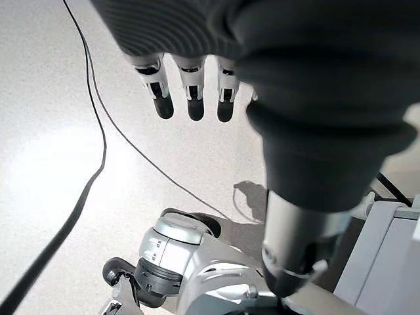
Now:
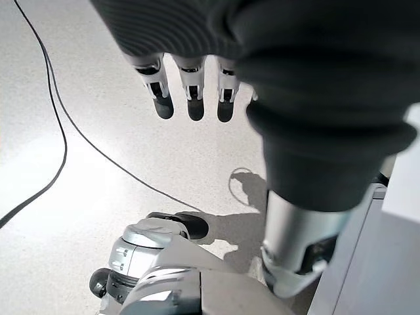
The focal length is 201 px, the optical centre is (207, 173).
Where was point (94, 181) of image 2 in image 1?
[117, 172]
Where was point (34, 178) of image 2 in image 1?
[62, 163]
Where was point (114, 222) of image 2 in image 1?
[131, 214]
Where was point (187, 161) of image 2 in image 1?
[206, 162]
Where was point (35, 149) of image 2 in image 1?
[66, 136]
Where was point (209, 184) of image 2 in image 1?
[226, 186]
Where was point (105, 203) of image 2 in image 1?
[125, 194]
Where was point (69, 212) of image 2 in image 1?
[91, 199]
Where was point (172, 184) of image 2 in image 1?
[190, 183]
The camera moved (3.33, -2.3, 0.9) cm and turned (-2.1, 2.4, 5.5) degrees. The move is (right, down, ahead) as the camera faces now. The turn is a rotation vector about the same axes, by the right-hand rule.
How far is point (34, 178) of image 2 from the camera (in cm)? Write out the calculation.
Match in image 1: (62, 163)
Lens distortion: small
Corrected for the turn = (62, 163) rotated by (2.1, -2.4, -5.5) degrees = (48, 170)
Shift in x = 48 - 34 = 14 px
Pixels from centre = 48 - 207 = -159 px
Depth = (focal length * move right - pixels from centre * move ahead) / shift = (201 * 3.33 - (-159) * 0.9) / 14 = (669.33 - (-143.1)) / 14 = 812.43 / 14 = 58.0 cm
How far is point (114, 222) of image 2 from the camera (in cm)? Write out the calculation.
Match in image 1: (131, 214)
Lens distortion: small
Corrected for the turn = (131, 214) rotated by (2.1, -2.4, -5.5) degrees = (126, 215)
Shift in x = 126 - 114 = 12 px
Pixels from centre = 126 - 207 = -81 px
Depth = (focal length * move right - pixels from centre * move ahead) / shift = (201 * 3.33 - (-81) * 0.9) / 12 = (669.33 - (-72.9)) / 12 = 742.23 / 12 = 61.9 cm
